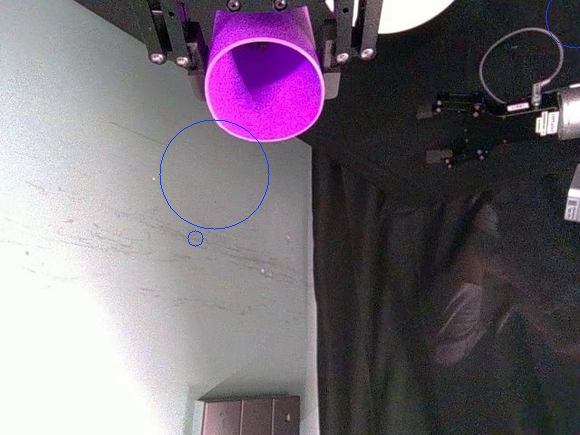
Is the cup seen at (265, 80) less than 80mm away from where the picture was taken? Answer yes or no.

no

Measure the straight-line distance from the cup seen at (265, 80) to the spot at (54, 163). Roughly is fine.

609mm

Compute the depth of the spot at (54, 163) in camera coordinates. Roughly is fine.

625mm

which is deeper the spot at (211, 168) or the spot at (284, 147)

the spot at (284, 147)

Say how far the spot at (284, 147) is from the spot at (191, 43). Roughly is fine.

958mm

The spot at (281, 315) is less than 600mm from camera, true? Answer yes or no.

no

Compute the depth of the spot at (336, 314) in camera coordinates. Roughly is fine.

932mm

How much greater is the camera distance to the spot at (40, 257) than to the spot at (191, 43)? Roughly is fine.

439mm

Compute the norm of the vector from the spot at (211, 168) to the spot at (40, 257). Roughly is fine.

406mm

